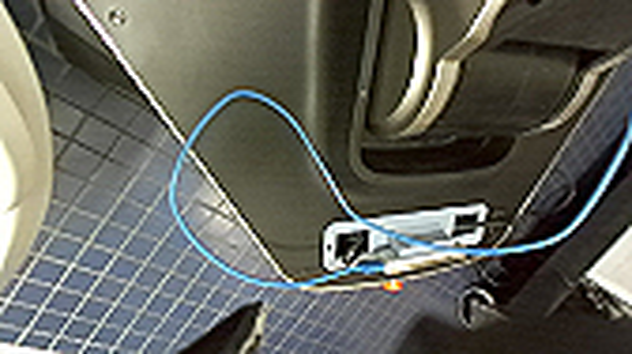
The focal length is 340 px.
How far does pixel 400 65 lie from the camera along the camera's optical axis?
0.796 feet

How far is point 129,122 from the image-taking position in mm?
527

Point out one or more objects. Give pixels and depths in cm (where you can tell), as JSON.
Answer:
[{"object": "floor", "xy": [103, 254], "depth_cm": 58.9}, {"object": "blue cable", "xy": [174, 178]}]

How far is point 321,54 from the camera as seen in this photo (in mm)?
277

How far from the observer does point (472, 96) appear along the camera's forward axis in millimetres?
240

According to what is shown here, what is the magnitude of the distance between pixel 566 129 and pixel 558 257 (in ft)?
2.150

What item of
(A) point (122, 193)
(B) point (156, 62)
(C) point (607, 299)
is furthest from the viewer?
(C) point (607, 299)

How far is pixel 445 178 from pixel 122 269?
0.576 metres

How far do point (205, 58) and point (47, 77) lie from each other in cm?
36.8

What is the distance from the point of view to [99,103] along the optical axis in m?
0.502

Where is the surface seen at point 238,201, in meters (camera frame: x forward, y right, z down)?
(0.295, -0.063, 0.014)

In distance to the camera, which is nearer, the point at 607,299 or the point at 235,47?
the point at 235,47

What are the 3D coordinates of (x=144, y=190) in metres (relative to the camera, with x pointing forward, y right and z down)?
(0.576, -0.286, 0.007)

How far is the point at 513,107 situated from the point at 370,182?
0.423ft

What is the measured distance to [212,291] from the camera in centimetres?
70.0

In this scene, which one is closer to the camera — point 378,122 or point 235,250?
point 378,122

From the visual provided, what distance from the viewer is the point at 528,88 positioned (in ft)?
0.838

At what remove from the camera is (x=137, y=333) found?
66.1cm
